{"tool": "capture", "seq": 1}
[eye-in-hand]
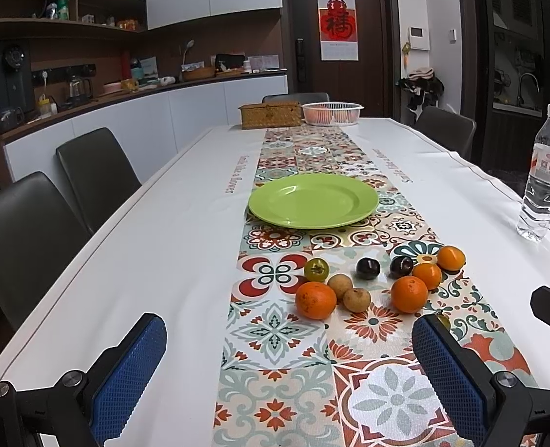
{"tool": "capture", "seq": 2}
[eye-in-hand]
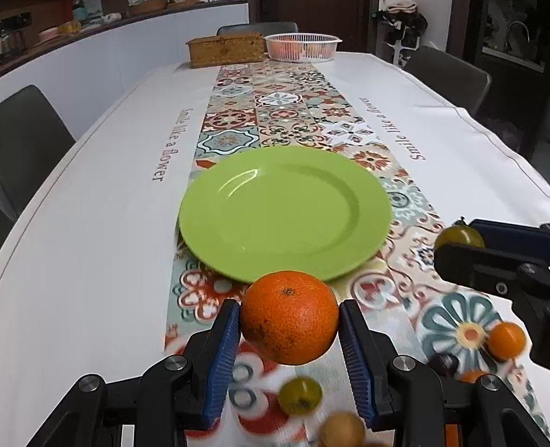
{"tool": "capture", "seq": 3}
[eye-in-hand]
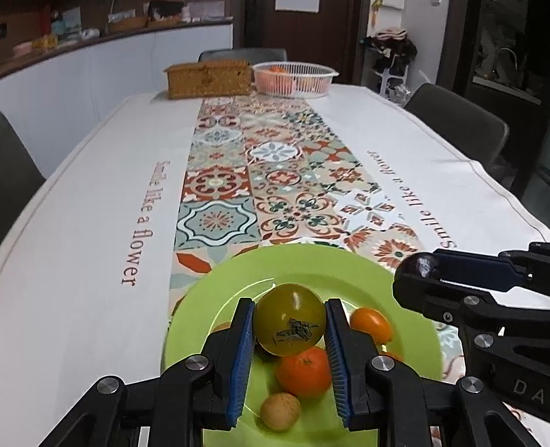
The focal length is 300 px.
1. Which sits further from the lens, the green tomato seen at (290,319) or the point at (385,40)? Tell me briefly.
the point at (385,40)
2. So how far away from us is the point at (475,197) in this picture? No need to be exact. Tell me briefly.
Somewhere near 43 centimetres.
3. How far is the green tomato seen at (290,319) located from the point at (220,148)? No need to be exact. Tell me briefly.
Close to 47 centimetres.
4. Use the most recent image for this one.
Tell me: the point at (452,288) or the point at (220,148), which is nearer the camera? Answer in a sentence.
The point at (452,288) is closer to the camera.
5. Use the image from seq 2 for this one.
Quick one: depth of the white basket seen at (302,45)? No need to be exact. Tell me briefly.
86 centimetres from the camera.
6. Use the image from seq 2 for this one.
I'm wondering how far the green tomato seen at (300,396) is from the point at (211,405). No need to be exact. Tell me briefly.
Best guess: 11 centimetres.
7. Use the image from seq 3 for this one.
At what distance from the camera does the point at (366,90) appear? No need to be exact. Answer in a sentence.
I'd estimate 98 centimetres.
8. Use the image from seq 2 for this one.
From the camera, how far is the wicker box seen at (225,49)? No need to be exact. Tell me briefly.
Roughly 87 centimetres from the viewpoint.
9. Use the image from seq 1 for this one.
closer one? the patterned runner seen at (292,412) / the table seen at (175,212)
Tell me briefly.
The patterned runner, by the look of it.
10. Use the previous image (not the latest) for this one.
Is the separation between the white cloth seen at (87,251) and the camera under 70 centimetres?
yes
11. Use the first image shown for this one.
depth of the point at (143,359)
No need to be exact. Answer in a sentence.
That's 9 centimetres.
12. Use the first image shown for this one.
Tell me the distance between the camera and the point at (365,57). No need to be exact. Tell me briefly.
Roughly 226 centimetres from the viewpoint.
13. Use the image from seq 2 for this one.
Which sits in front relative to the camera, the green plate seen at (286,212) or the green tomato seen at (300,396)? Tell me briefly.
The green tomato, it seems.
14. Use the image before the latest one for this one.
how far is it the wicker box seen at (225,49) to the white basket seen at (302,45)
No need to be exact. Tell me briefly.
About 26 centimetres, straight-line.
